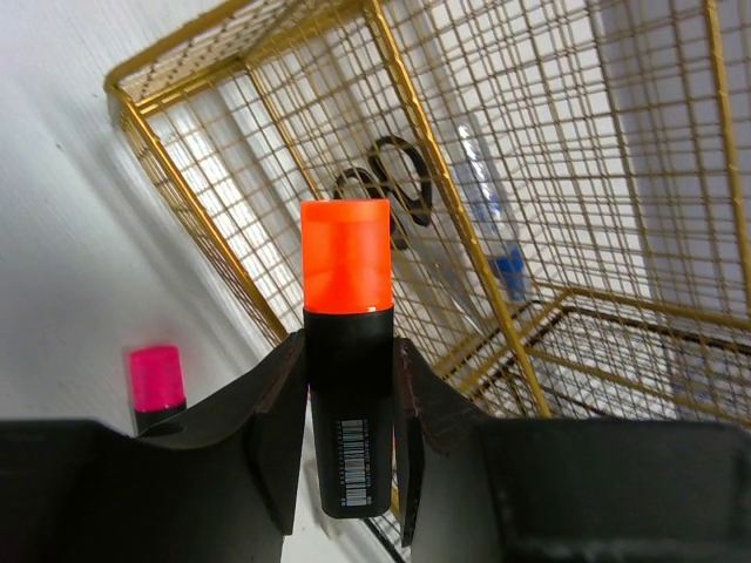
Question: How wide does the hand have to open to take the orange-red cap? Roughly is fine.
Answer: 26 millimeters

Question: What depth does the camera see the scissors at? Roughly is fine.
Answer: 280 millimeters

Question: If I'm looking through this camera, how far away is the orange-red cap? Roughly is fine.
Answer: 127 millimeters

